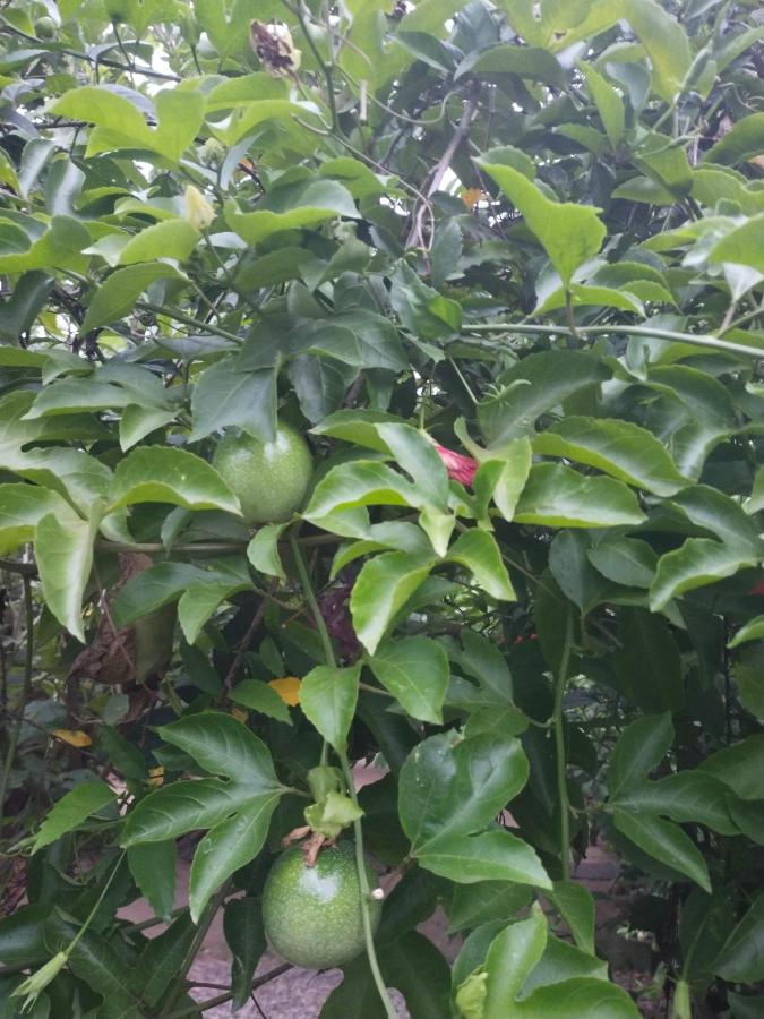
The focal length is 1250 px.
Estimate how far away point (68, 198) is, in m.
0.798
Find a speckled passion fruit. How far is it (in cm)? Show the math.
Location: (317, 907)
Edge pixels: (314, 968), (322, 849)
Apparent size = sqrt((322 - 314)^2 + (968 - 849)^2) = 119 px
Real size ≈ 6.6 cm
Distance from the camera = focal length * real size / apparent size = 1250 * 6.6 / 119 = 69.3 cm
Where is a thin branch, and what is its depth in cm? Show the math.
Location: (441, 172)
Edge pixels: (409, 247), (473, 99)
Apparent size = sqrt((473 - 409)^2 + (247 - 99)^2) = 161 px
Real size ≈ 11.8 cm
Distance from the camera = focal length * real size / apparent size = 1250 * 11.8 / 161 = 91.6 cm
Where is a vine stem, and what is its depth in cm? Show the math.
Location: (561, 748)
Edge pixels: (564, 880), (568, 613)
Apparent size = sqrt((568 - 564)^2 + (880 - 613)^2) = 267 px
Real size ≈ 16.1 cm
Distance from the camera = focal length * real size / apparent size = 1250 * 16.1 / 267 = 75.4 cm
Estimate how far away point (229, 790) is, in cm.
69.8
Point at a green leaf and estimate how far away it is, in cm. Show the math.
Location: (211, 802)
Edge pixels: (195, 922), (229, 716)
Apparent size = sqrt((229 - 195)^2 + (922 - 716)^2) = 209 px
Real size ≈ 11.7 cm
Distance from the camera = focal length * real size / apparent size = 1250 * 11.7 / 209 = 70.0 cm
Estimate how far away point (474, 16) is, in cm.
90.0
